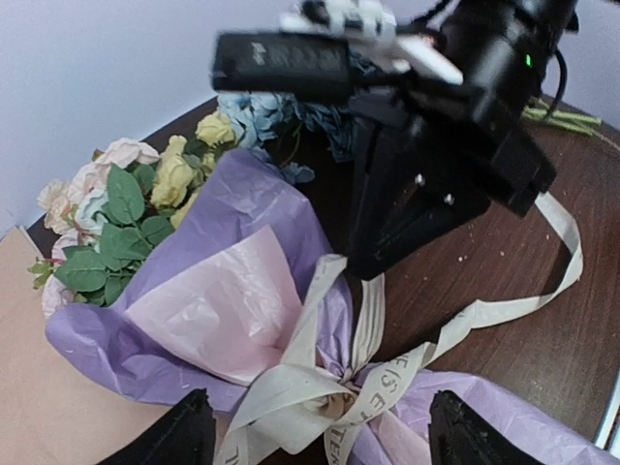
Input: Which way must the paper seen at (61, 418) move to reach the ribbon seen at (272, 417), left or right?
Output: right
Input: Compared with the paper seen at (61, 418), is the ribbon seen at (272, 417) farther from the camera or closer to it?
Output: closer
Input: If the gripper has to get closer to the ribbon seen at (272, 417), which way should it move vertically in the image, down or up?
Output: down
